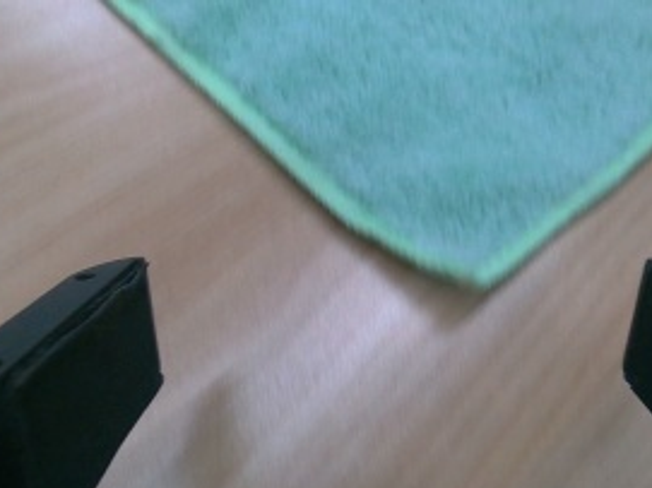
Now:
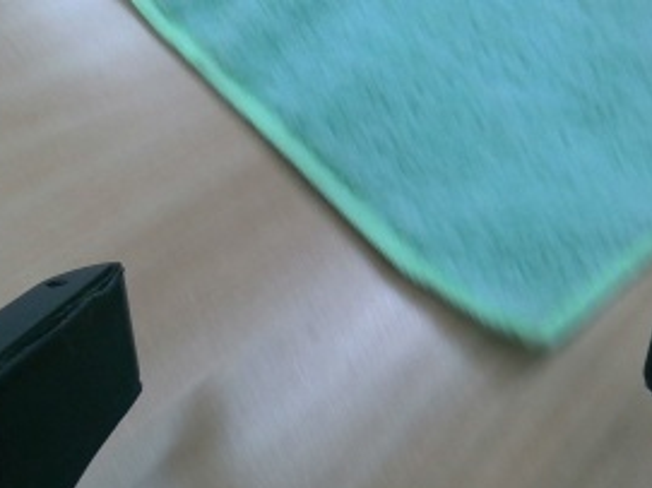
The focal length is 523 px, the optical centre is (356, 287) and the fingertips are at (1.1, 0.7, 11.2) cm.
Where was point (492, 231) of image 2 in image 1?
[434, 187]
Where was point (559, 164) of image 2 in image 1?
[499, 124]
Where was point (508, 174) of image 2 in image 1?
[451, 134]
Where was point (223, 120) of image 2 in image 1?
[180, 92]
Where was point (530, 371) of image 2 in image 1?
[471, 314]
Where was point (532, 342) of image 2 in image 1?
[467, 283]
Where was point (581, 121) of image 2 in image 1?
[520, 85]
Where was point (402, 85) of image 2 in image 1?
[352, 55]
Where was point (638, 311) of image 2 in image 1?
[573, 261]
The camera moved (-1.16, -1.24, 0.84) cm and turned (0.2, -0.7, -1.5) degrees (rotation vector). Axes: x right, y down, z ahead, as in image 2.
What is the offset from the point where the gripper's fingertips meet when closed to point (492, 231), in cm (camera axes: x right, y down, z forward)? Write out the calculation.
In image 1: (434, 187)
Lens distortion: small
With the camera's turn undone = (434, 187) rotated by (-0.2, 0.7, 1.5) degrees = (443, 191)
Shift in x = 443 - 492 = -49 px
Pixels from centre = 443 - 356 = 87 px
Depth = (focal length * move right - pixels from centre * move ahead) / shift = (523 * (-1.16) - 87 * 0.84) / (-49) = (-606.68 - 73.08) / (-49) = -679.76 / (-49) = 13.9 cm
Right of the camera = (x - centre x) * depth / focal length = (492 - 356) * 13.9 / 523 = 3.6 cm
Down from the camera = (y - centre y) * depth / focal length = (231 - 287) * 13.9 / 523 = -1.5 cm
Offset = (right, down, depth) - fingertips = (3.6, -1.5, 13.9) - (1.1, 0.7, 11.2) = (2.5, -2.2, 2.7) cm
Between the fingers? no
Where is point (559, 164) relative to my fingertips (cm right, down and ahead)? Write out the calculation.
In image 1: (499, 124)
Lens distortion: small
With the camera's turn undone = (499, 124) rotated by (-0.2, 0.7, 1.5) degrees = (510, 129)
Shift in x = 510 - 559 = -49 px
Pixels from centre = 510 - 356 = 154 px
Depth = (focal length * move right - pixels from centre * move ahead) / shift = (523 * (-1.16) - 154 * 0.84) / (-49) = (-606.68 - 129.36) / (-49) = -736.04 / (-49) = 15.0 cm
Right of the camera = (x - centre x) * depth / focal length = (559 - 356) * 15.0 / 523 = 5.8 cm
Down from the camera = (y - centre y) * depth / focal length = (164 - 287) * 15.0 / 523 = -3.5 cm
Offset = (right, down, depth) - fingertips = (5.8, -3.5, 15.0) - (1.1, 0.7, 11.2) = (4.7, -4.2, 3.8) cm
Between the fingers? no
